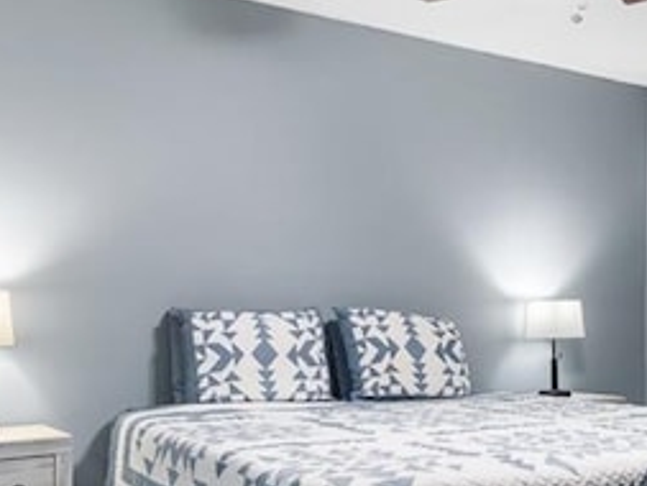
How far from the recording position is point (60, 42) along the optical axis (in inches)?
137

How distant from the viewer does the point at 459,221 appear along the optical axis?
14.6 ft

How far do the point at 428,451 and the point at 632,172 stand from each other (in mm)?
3469

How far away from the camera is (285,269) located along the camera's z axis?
391cm

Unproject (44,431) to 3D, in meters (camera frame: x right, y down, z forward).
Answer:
(-0.99, 0.68, 3.07)

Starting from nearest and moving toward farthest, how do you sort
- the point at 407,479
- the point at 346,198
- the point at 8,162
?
the point at 407,479 → the point at 8,162 → the point at 346,198

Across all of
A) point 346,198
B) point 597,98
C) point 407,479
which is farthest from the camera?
point 597,98

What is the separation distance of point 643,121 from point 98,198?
3.39 meters

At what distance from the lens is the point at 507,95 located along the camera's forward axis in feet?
15.3

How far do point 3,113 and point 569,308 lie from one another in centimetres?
283

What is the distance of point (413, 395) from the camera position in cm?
369

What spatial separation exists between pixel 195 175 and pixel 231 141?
0.23 metres

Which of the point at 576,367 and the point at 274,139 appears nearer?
the point at 274,139

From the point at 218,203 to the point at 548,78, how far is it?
2166 mm

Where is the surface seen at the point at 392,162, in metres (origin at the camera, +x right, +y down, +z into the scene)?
(0.35, -0.39, 4.27)

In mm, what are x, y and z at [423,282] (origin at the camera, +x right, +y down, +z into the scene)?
(517, 208, 4314)

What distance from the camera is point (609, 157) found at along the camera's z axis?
504cm

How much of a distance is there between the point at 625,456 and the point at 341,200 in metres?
2.18

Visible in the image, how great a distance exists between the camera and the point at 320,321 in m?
3.79

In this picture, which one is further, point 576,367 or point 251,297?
point 576,367

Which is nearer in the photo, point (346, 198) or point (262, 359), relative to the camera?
point (262, 359)

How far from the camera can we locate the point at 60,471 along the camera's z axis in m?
2.90

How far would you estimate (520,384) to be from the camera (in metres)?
4.60
